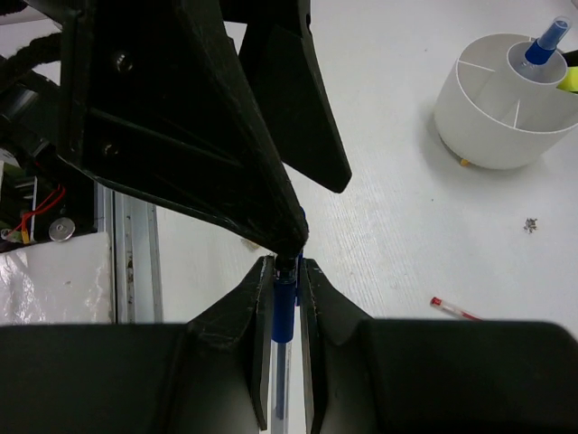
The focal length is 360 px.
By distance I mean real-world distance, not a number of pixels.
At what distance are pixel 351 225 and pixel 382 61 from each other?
10.74 inches

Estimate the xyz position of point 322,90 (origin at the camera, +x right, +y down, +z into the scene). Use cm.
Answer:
(1.7, -5.9, 16.8)

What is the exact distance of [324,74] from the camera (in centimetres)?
51.6

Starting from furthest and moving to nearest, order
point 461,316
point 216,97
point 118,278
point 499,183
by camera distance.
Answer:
point 499,183, point 118,278, point 461,316, point 216,97

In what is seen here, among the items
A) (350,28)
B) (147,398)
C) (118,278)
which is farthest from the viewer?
(350,28)

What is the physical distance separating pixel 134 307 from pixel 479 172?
0.446 m

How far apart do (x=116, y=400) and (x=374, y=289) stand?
14.96 inches

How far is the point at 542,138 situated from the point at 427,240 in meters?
0.156

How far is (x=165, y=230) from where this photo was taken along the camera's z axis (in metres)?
0.416

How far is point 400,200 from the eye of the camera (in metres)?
0.432

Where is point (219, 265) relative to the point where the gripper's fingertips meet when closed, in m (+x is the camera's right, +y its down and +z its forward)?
(-0.075, 0.035, 0.249)

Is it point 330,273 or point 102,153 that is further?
point 330,273

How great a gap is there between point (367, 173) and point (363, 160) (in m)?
0.019

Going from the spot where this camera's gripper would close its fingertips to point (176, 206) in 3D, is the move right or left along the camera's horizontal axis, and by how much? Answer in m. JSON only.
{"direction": "left", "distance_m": 0.038}

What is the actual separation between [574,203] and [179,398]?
53.9 centimetres

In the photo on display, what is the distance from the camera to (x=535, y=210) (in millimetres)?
428

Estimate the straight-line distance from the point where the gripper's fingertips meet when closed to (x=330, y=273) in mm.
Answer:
255

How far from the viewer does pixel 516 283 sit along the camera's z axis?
15.35 inches

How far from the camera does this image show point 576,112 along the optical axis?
0.376 m

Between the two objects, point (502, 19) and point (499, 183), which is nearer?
point (499, 183)

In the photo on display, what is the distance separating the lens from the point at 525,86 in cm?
36.3

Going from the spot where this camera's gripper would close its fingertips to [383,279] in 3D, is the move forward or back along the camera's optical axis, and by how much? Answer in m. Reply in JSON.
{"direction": "forward", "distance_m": 0.243}

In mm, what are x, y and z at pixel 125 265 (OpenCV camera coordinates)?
(-183, 57, 406)

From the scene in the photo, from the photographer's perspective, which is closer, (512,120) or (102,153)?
(102,153)

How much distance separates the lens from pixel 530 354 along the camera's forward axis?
31 mm

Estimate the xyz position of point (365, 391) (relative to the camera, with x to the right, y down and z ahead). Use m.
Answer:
(0.008, 0.018, 0.036)

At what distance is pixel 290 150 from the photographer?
180 millimetres
